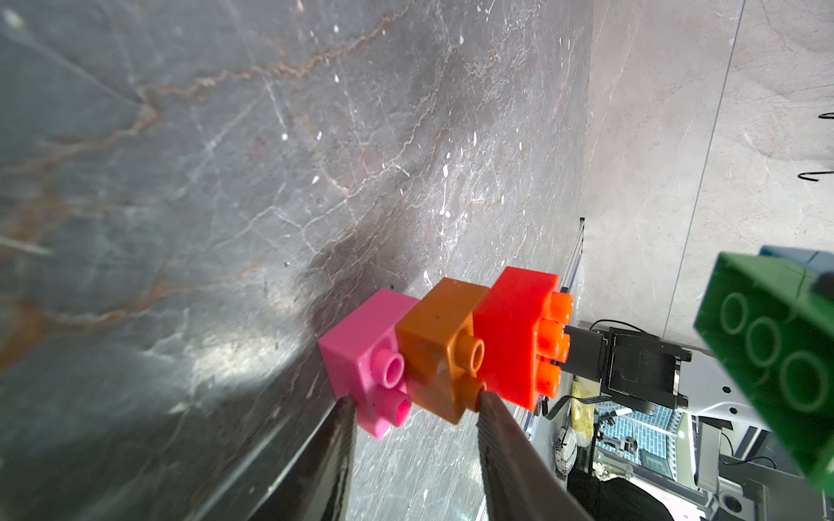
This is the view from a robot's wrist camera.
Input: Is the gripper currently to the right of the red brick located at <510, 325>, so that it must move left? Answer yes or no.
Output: no
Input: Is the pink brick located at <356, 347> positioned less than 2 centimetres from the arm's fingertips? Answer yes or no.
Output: no
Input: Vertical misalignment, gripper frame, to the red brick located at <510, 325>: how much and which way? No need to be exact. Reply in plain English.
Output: Offset is 3 centimetres up.
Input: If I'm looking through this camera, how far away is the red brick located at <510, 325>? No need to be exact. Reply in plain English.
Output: 8 centimetres.
